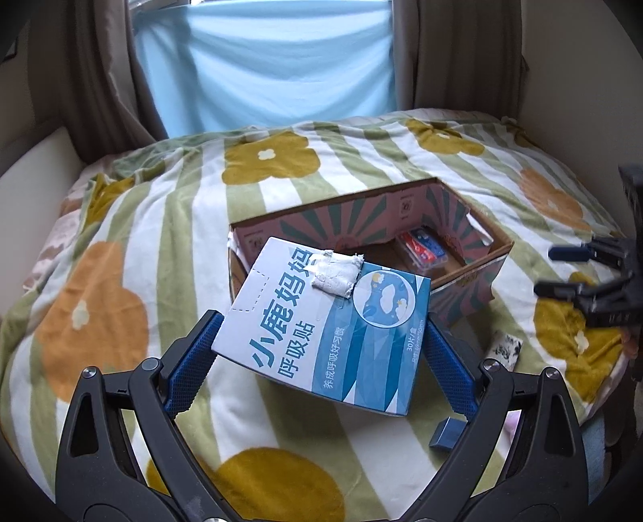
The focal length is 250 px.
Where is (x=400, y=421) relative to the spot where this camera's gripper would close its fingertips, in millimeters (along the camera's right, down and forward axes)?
(88, 162, 84)

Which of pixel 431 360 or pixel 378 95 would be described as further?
pixel 378 95

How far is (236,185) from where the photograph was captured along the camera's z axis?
0.51 meters

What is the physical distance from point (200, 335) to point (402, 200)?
0.32m

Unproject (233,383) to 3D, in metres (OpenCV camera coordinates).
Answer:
(-0.103, 0.161, 0.243)

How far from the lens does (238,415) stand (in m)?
0.22

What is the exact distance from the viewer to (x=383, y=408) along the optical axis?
0.252ft

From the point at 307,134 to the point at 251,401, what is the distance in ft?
2.22

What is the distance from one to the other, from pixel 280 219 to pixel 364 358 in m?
0.24

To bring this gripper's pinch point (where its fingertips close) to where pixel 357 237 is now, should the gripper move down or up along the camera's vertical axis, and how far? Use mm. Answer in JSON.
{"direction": "up", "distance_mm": 48}

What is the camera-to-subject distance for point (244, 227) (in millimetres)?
303

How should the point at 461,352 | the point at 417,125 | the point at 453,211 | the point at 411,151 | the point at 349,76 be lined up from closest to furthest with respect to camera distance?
the point at 461,352
the point at 453,211
the point at 411,151
the point at 417,125
the point at 349,76

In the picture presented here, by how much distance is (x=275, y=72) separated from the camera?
0.82m

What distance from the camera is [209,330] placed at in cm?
9.4

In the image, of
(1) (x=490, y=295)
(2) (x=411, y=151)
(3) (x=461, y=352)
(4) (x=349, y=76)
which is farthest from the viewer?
(4) (x=349, y=76)

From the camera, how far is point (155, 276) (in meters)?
0.32

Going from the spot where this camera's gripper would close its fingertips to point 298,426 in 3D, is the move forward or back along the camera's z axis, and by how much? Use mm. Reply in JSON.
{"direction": "forward", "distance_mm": 82}

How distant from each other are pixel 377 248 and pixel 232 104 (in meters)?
0.90

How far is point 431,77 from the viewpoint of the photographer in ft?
2.63

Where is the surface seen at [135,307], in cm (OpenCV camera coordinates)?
(-27.5, 9.1, 28.1)

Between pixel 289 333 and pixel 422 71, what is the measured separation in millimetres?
1118

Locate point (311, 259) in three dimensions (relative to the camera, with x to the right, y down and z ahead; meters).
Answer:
(-0.005, 0.006, 0.113)

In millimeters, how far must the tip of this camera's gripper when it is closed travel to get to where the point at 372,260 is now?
244

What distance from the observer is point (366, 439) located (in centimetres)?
20.3

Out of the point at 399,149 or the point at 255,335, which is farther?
the point at 399,149

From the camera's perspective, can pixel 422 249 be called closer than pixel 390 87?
Yes

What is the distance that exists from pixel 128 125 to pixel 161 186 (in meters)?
0.46
